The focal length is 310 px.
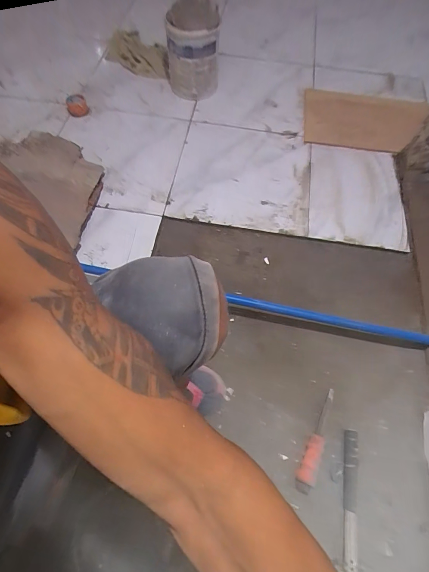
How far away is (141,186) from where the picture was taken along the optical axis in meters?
0.890

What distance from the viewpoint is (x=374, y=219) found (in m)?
0.849

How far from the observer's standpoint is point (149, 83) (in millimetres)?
1092

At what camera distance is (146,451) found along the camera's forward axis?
18.7 centimetres

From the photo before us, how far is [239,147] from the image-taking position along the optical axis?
1.000 meters

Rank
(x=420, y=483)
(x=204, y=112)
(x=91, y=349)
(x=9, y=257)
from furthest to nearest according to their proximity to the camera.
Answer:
(x=204, y=112)
(x=420, y=483)
(x=91, y=349)
(x=9, y=257)

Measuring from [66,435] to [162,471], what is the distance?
6.2cm

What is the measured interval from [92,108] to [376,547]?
4.673 feet

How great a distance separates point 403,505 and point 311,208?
2.288 feet

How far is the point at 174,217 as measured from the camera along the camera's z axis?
851 mm

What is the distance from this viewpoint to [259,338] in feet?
2.361

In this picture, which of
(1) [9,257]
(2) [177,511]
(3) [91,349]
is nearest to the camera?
(1) [9,257]

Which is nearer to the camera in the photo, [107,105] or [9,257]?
[9,257]

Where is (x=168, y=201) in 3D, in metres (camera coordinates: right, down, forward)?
(-0.129, -0.236, 0.862)

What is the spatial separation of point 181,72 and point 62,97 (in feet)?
1.386

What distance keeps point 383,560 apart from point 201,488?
57.4 centimetres

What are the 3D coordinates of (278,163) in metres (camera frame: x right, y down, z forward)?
(0.197, -0.381, 0.960)

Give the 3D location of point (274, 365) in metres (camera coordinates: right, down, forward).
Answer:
(0.133, 0.176, 0.690)

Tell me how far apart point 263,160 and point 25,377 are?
954 millimetres

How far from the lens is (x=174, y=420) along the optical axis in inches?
7.86

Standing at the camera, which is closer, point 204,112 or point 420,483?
point 420,483

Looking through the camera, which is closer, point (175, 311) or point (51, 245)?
point (51, 245)

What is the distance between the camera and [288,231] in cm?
83.9
